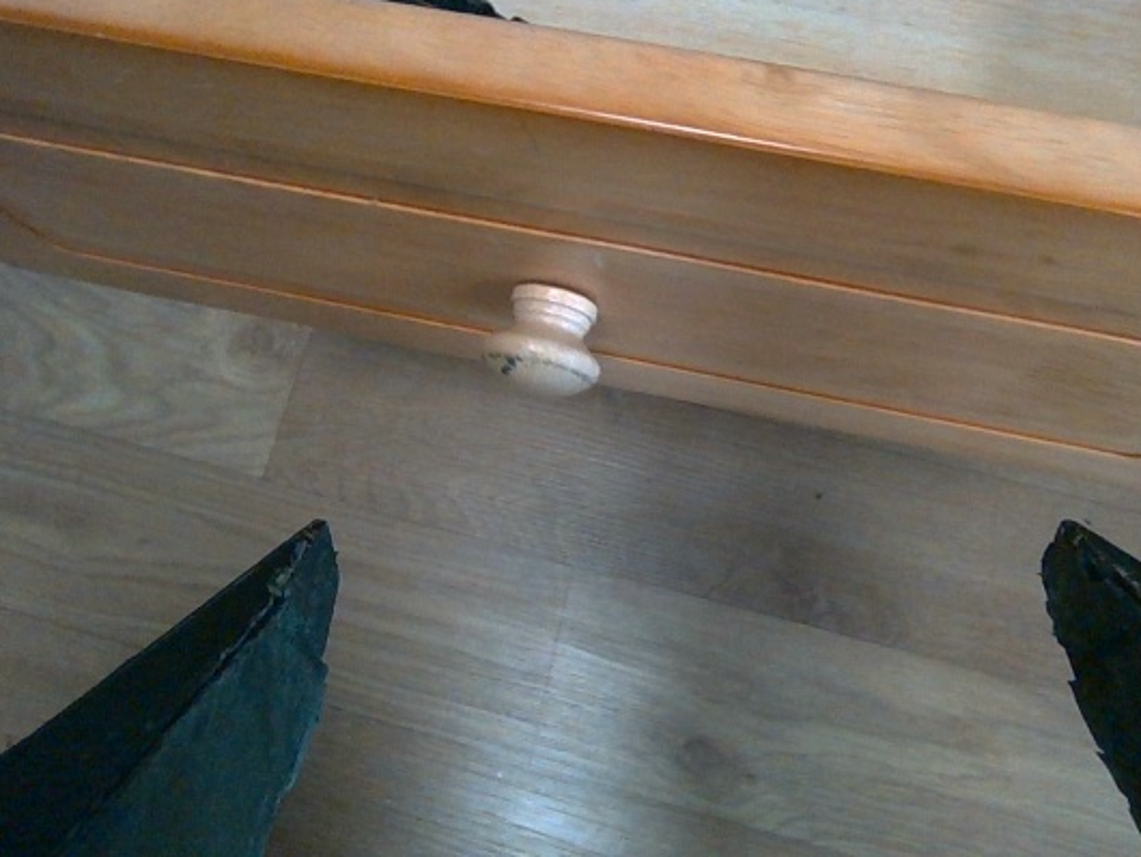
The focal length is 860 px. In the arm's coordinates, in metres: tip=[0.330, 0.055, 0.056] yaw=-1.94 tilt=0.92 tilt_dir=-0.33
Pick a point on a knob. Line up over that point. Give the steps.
Knob: at (541, 352)
Spot straight below the gripper: (647, 671)
Gap right in the picture ≈ -0.023 m
Gap up in the picture ≈ 0.047 m
Picture right, in the arm's axes = (cos(yaw), sin(yaw)) = (cos(-1.94), sin(-1.94)) = (-0.361, -0.933)
Picture up, in the arm's axes = (-sin(yaw), cos(yaw)) = (0.933, -0.361)
Move = gap right · picture right + gap up · picture up = -0.023 · (-0.361, -0.933) + 0.047 · (0.933, -0.361) = (0.052, 0.004) m
New position = tip + move = (0.330, 0.055) + (0.052, 0.004) = (0.382, 0.059) m
Length of the move = √(0.052² + 0.004²) = 0.052 m
Lined up already (within 0.02 m)? 0.052 ≥ 0.02, so no
